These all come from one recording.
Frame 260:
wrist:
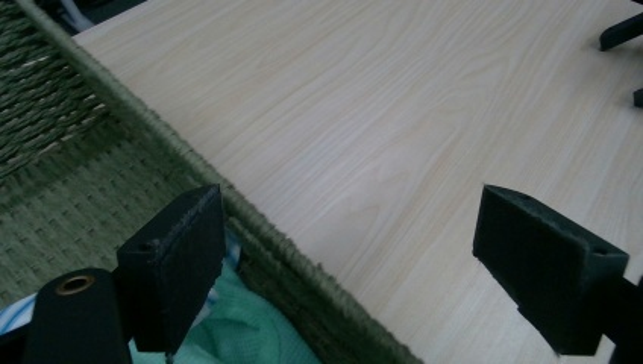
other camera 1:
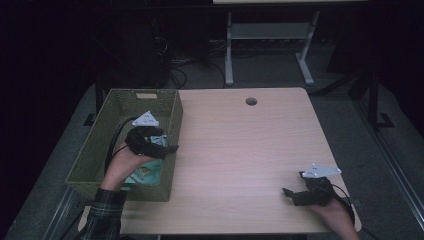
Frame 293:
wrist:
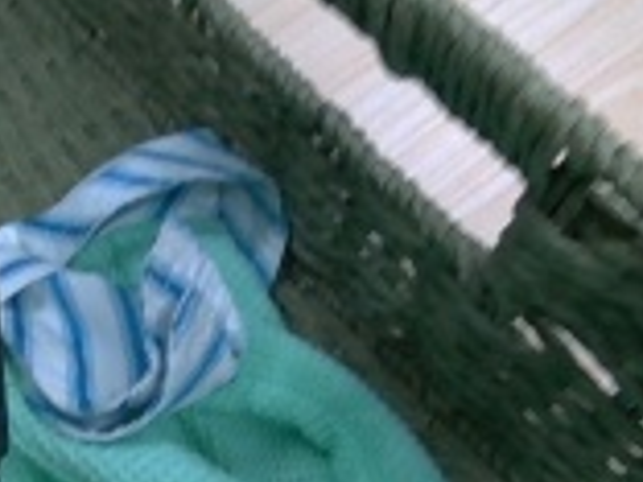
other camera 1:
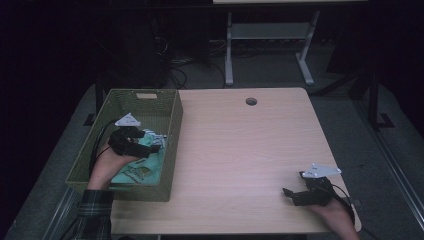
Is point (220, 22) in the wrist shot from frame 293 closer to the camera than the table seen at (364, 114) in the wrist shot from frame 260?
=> Yep.
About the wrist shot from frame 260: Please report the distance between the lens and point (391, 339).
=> 10.2 centimetres.
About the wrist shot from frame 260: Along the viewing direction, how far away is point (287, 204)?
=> 25.8 centimetres.
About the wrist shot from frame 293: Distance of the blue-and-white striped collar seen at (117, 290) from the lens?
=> 19.2 centimetres.
